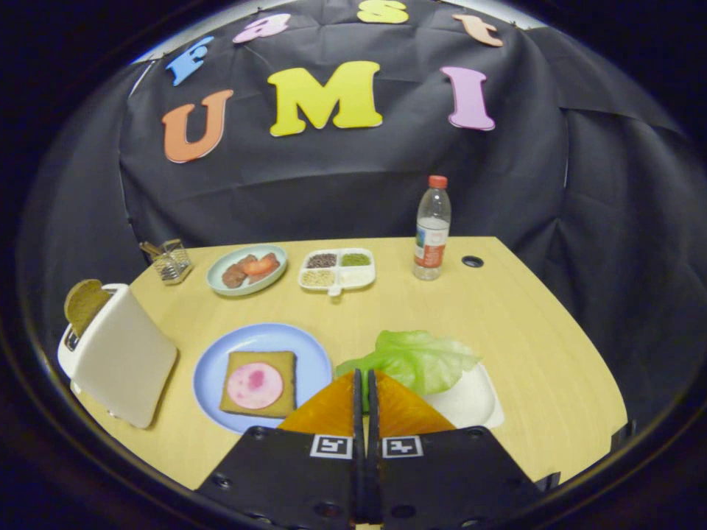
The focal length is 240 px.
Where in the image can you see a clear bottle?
(432, 230)

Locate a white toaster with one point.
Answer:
(121, 361)

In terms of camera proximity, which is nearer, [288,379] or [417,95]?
[288,379]

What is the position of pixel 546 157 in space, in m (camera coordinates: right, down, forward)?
(0.682, -0.461, 0.550)

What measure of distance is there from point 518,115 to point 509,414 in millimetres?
953

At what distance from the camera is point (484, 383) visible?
0.226 m

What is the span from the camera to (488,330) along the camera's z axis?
0.330m

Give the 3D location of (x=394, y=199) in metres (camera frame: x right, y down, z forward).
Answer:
(0.131, -0.247, 0.747)

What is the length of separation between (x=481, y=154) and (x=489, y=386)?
0.777 metres

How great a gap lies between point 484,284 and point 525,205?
531 mm

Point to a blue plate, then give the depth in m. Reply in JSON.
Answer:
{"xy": [258, 341], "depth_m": 0.337}

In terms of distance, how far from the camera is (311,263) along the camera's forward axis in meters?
0.549

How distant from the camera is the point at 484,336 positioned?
0.322m

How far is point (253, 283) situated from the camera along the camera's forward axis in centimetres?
46.5

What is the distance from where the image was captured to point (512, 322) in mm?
336

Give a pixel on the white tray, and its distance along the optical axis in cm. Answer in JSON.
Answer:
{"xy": [475, 401], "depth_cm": 20.8}

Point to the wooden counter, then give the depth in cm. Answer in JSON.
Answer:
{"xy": [530, 332], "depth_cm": 30.6}

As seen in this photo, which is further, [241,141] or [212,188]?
[212,188]

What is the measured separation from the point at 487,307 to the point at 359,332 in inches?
9.48

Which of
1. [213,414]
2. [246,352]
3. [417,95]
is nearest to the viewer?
[213,414]

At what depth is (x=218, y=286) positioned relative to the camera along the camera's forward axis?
494 mm

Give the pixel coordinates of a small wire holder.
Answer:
(170, 260)

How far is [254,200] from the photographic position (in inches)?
29.18
